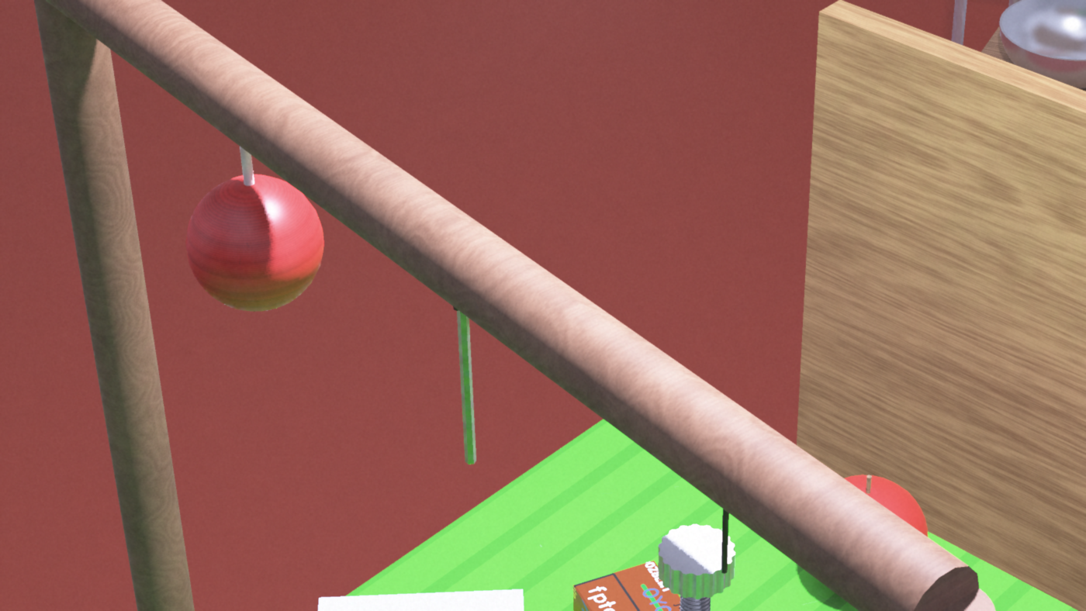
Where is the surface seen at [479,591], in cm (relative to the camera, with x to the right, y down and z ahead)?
(-3.2, 14.6, 115.5)

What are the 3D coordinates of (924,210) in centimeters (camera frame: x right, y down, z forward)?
(22.3, -5.6, 132.2)

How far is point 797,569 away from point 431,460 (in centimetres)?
132.9

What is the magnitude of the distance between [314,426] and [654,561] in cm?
144.1

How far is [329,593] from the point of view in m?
2.308

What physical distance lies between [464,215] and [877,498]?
0.572 m

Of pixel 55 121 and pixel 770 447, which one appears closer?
pixel 770 447

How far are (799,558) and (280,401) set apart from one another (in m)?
2.101

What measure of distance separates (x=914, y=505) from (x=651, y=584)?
5.53 inches

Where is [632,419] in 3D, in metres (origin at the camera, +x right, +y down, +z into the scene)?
(0.022, 0.027, 0.543)

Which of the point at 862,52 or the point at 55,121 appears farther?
the point at 862,52

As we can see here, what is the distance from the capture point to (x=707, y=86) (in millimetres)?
3149

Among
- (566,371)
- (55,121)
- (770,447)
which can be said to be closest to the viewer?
(770,447)

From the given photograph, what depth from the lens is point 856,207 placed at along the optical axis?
135.9 centimetres

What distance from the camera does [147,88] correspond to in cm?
318.2

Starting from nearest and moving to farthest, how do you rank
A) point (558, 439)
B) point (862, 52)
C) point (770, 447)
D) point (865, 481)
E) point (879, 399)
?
point (770, 447) < point (865, 481) < point (862, 52) < point (879, 399) < point (558, 439)

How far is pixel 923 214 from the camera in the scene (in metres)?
1.324

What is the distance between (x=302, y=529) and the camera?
239.0 centimetres

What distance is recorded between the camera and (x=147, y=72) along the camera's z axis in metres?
0.700

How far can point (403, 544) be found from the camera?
93.19 inches

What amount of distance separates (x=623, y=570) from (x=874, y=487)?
0.134 m

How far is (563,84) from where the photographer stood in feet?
10.374
